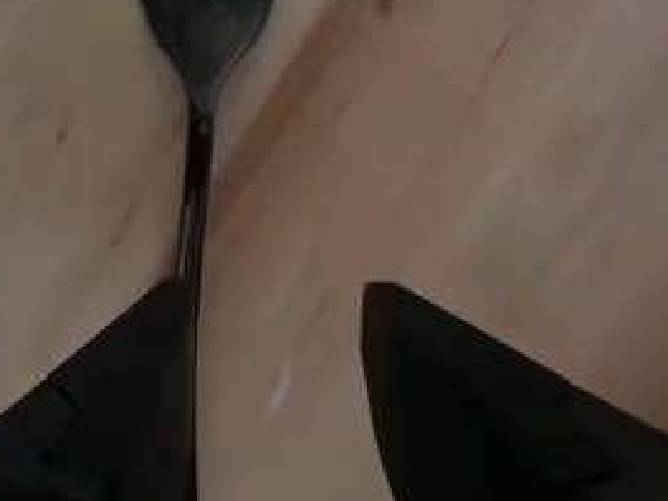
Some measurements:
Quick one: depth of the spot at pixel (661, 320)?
19.3 centimetres
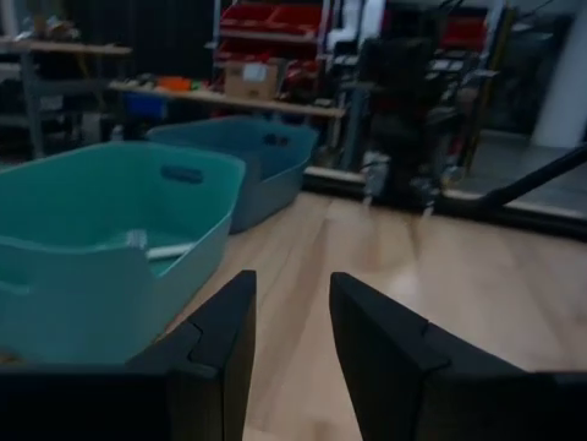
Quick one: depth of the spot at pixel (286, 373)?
32.5 centimetres
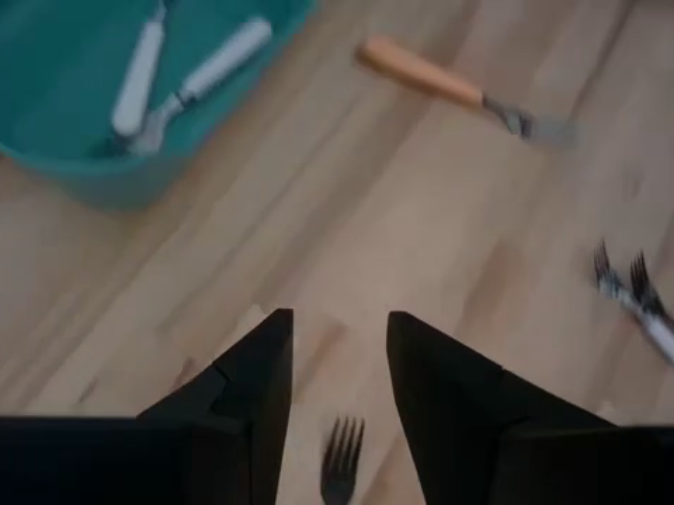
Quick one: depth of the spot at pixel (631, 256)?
41.4 centimetres
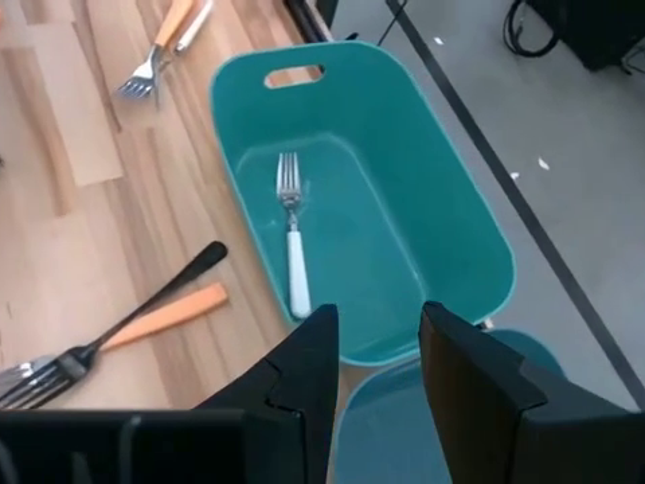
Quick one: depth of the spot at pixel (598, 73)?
211.7 centimetres
